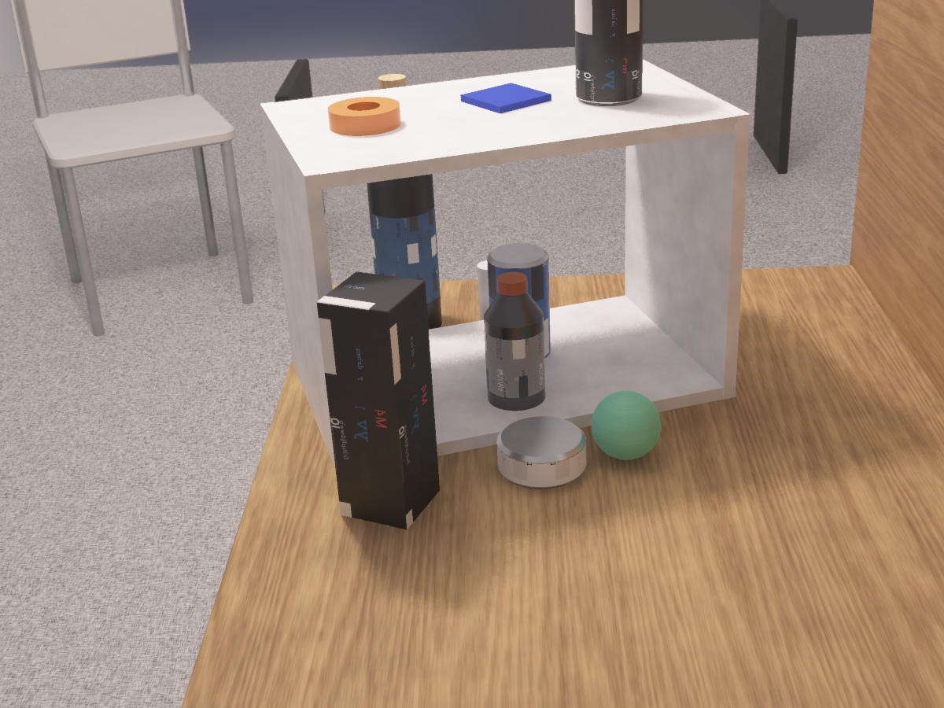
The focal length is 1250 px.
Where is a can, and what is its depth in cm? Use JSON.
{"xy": [541, 452], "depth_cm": 116.1}
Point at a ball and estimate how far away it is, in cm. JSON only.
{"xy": [625, 425], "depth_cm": 116.9}
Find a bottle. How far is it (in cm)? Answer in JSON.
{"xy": [514, 346], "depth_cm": 124.6}
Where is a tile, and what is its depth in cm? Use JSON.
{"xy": [506, 97], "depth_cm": 124.5}
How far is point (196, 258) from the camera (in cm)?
352.6
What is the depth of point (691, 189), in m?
1.293
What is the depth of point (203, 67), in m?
5.631
